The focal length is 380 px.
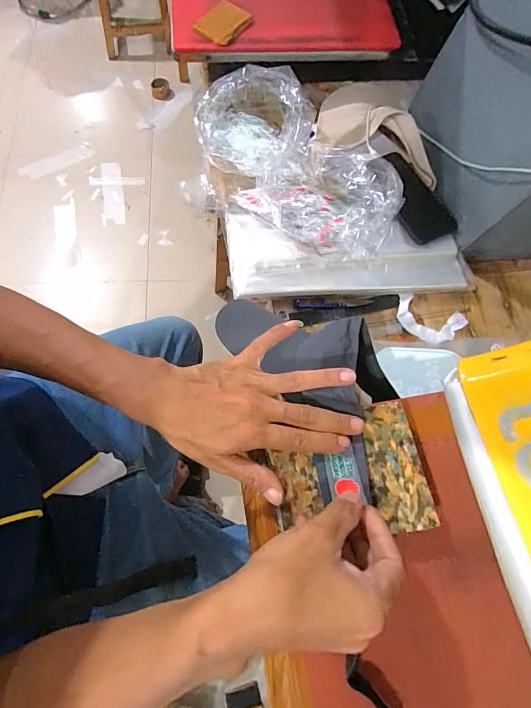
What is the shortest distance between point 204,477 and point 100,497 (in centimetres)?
77.9

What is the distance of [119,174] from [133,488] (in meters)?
1.423

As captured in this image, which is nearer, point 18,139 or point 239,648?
point 239,648

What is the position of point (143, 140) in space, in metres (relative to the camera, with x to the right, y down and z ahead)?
(-0.550, -0.968, 1.533)

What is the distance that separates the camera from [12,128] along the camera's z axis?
1.542m

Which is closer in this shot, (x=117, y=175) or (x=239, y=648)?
(x=239, y=648)

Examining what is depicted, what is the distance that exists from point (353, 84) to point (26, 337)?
2.490 feet

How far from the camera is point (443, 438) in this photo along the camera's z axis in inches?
16.37

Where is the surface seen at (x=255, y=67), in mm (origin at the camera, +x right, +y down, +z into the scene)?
(-20, -474, 569)

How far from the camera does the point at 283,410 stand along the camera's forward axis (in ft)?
1.129

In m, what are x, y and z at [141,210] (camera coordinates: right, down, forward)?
(-0.513, -0.602, 1.433)

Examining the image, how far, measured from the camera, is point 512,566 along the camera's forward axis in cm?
13.8

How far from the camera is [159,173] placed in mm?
1439

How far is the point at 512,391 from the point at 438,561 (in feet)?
1.009

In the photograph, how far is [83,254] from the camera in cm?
141.1

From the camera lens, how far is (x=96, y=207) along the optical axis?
1422mm

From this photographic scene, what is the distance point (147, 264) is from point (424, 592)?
4.274 ft

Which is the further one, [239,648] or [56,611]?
[56,611]

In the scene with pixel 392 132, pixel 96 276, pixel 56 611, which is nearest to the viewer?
pixel 56 611

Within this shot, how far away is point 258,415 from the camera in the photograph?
1.090ft

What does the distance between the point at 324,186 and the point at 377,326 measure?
0.779 feet

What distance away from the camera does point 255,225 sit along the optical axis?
0.574m

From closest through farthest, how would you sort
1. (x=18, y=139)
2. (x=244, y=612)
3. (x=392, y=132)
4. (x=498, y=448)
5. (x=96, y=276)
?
(x=498, y=448)
(x=244, y=612)
(x=392, y=132)
(x=96, y=276)
(x=18, y=139)
